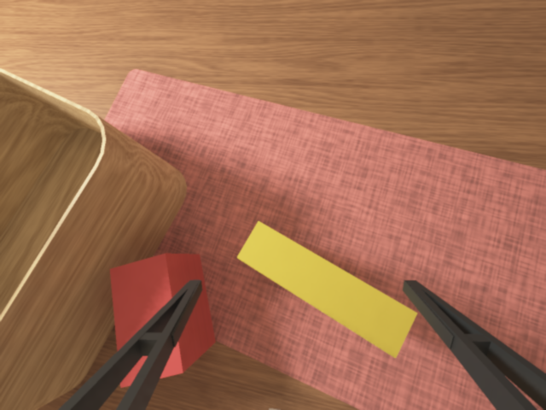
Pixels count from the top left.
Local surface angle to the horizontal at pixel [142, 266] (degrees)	0 deg
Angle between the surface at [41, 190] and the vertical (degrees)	90 deg
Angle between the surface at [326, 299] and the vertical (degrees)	90 deg
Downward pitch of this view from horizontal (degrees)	76 deg
